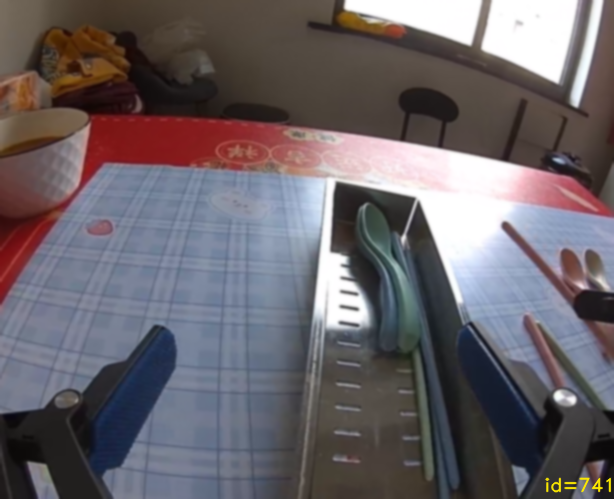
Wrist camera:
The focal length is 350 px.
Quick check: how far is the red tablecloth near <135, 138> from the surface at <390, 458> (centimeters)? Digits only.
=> 48.3
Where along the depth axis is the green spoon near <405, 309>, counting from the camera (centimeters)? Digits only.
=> 22.0
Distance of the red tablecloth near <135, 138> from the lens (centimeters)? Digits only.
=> 43.9
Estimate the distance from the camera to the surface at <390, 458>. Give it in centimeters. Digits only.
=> 15.5
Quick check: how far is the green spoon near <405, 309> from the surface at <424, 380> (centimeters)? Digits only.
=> 4.9
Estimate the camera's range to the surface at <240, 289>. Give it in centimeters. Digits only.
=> 24.2
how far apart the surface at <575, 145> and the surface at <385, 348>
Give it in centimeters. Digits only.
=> 200.2
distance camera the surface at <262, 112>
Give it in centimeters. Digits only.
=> 112.9
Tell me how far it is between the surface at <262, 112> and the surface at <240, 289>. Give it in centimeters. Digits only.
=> 102.3
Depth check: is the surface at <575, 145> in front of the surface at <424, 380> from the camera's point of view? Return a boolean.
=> False
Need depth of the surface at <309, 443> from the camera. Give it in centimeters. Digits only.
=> 12.1
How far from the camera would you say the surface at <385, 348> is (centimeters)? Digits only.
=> 21.3
